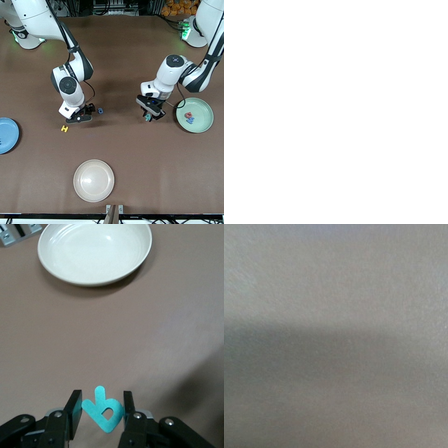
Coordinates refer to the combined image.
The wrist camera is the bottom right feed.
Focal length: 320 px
please estimate depth for pixel (x=387, y=393)
Measure in cm. Answer in a sentence. The camera is 14.4 centimeters from pixel (x=387, y=393).
Quick one: depth of pixel (x=436, y=236) in cm? Tell me briefly. Maybe 14.0 centimeters.
How far into the scene is pixel (x=336, y=254), counting from the camera in cm? Tell me briefly. 14.7 centimeters, roughly.
